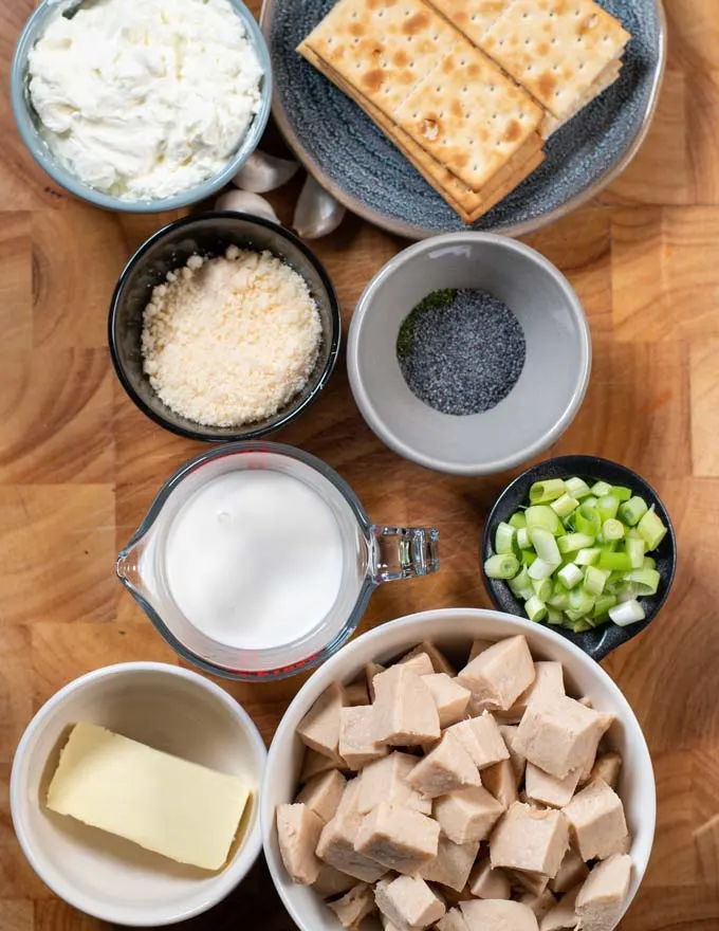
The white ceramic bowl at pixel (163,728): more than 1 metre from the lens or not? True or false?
false
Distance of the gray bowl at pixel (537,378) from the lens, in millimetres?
The gray bowl at pixel (537,378) sits about 657 millimetres away.
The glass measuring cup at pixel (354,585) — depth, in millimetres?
629 millimetres, roughly.
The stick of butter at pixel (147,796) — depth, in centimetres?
Maybe 62.9 centimetres.
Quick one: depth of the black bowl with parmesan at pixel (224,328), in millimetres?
The camera is 640 millimetres from the black bowl with parmesan at pixel (224,328).
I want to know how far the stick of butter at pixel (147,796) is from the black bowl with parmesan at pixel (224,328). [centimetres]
approx 19.4 centimetres
